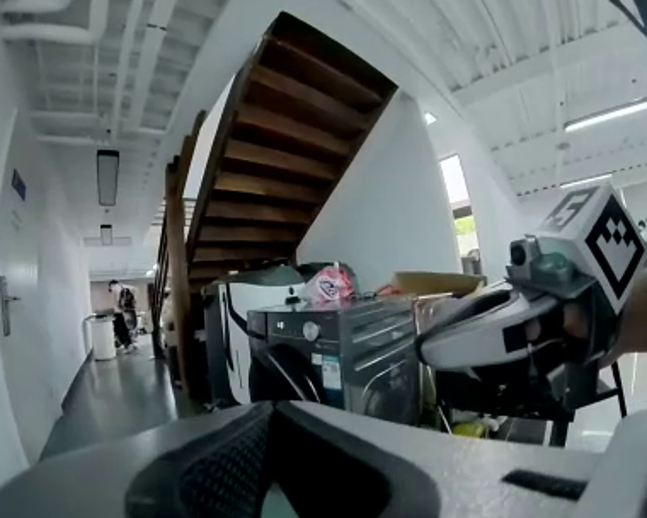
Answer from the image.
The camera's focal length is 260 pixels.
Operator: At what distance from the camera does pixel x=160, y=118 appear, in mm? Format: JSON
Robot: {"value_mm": 1892}
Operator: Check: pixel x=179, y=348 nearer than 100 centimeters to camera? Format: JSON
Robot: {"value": false}
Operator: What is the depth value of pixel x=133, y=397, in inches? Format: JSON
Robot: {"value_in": 73}
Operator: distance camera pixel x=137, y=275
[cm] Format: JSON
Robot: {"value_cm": 418}
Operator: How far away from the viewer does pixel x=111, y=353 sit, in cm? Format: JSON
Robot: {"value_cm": 352}
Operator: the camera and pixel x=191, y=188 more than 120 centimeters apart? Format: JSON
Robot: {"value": true}
